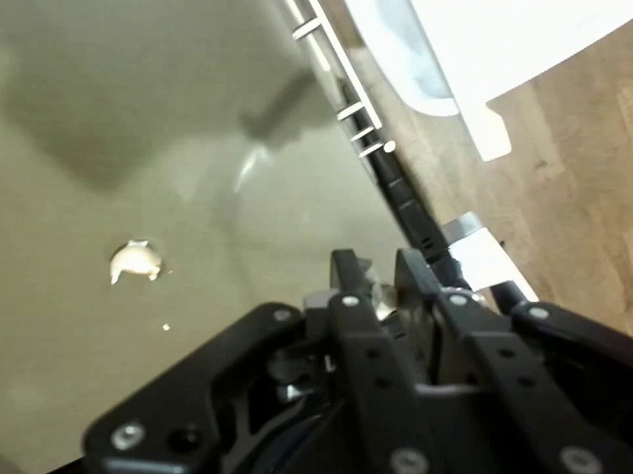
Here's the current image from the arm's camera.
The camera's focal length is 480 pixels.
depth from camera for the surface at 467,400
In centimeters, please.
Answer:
9.6 centimeters
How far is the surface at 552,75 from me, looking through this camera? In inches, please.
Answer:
48.1 inches
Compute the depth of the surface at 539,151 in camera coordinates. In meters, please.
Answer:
1.311 meters
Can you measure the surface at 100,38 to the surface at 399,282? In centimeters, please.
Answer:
22.6 centimeters
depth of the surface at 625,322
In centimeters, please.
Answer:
158.9 centimeters
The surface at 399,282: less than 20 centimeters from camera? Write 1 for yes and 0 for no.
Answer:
1
